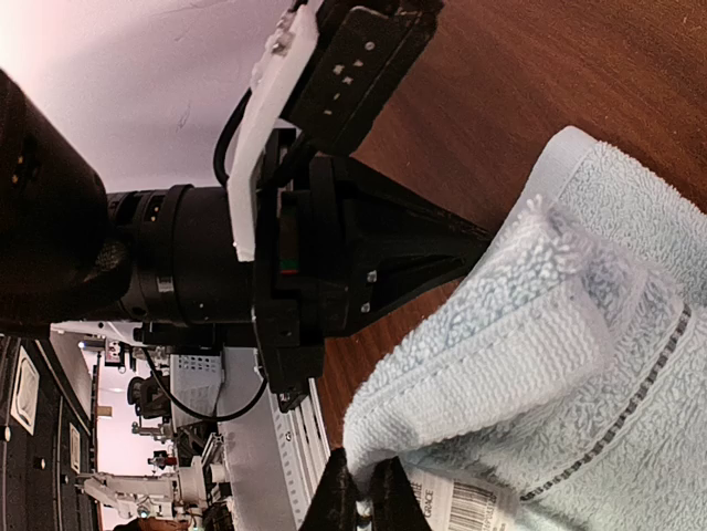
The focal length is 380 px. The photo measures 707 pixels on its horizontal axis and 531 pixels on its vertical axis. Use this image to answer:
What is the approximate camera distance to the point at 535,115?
0.150 metres

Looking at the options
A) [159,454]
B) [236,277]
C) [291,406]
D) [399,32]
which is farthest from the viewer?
[159,454]

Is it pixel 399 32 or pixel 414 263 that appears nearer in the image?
pixel 399 32

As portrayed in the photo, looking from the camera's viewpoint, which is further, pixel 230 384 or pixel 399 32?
pixel 230 384

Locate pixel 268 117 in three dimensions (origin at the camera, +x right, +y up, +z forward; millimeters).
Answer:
(-23, 37, 88)

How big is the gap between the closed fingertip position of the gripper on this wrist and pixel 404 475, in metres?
0.021

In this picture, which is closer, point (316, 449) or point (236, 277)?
point (236, 277)

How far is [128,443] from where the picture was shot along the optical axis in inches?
95.51

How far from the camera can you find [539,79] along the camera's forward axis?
14.7 cm

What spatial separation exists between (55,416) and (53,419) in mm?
49

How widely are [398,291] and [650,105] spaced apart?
0.429ft

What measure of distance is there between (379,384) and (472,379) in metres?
0.019

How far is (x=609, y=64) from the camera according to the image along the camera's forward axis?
4.51 inches

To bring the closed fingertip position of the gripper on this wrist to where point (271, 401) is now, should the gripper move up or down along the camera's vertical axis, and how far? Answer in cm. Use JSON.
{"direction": "down", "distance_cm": 11.2}

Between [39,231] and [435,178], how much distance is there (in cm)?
19.2

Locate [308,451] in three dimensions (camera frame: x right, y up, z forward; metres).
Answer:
(-0.048, -0.182, 0.329)

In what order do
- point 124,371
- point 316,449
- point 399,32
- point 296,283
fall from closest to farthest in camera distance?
point 399,32
point 296,283
point 316,449
point 124,371

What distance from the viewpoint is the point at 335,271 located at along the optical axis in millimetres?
112

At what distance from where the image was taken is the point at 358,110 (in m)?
0.091

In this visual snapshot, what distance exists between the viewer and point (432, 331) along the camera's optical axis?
66 mm

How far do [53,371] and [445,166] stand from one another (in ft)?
14.096

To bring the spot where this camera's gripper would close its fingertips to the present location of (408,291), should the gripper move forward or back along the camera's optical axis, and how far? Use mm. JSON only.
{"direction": "forward", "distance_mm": 71}

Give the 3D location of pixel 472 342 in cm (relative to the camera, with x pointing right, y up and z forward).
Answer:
(1.9, -1.3, 6.0)

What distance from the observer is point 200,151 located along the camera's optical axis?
0.453m

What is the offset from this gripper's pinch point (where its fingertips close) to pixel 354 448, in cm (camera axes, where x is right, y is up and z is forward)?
(-0.3, 1.5, -1.9)

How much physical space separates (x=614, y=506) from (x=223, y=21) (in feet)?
1.557

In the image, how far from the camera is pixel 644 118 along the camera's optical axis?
104mm
